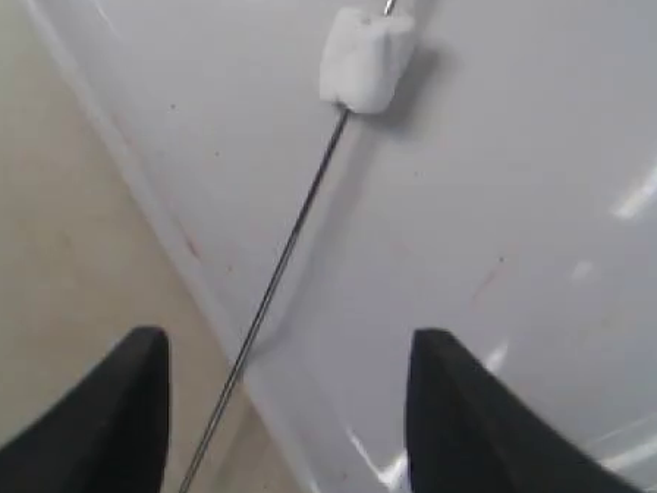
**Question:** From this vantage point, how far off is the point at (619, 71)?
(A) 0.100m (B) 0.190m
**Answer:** B

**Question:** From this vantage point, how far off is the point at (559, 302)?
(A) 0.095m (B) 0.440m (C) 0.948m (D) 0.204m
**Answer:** D

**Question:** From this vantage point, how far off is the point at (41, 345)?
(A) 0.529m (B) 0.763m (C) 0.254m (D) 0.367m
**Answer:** C

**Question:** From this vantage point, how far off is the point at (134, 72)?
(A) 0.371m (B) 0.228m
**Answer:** B

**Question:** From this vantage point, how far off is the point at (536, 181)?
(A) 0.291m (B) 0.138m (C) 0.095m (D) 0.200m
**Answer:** D

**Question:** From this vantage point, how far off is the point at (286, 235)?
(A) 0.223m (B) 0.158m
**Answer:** A

